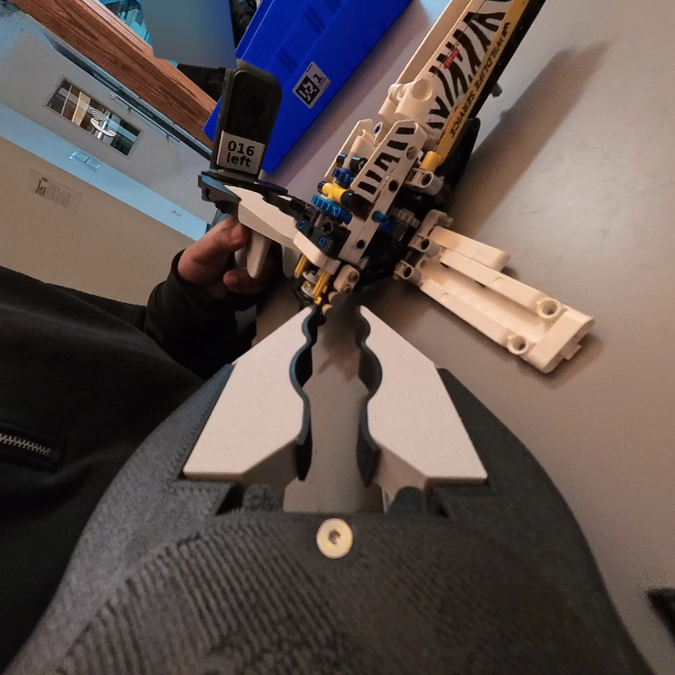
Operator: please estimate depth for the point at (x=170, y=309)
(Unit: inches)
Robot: ~11.9in
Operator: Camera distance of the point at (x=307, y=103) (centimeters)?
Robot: ~37.4cm
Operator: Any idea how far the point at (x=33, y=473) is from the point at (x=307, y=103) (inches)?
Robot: ~18.1in
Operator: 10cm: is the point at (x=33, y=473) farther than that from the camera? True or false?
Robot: True
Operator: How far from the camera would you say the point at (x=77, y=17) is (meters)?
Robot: ~1.161m
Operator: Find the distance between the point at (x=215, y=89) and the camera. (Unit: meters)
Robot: ~1.636m
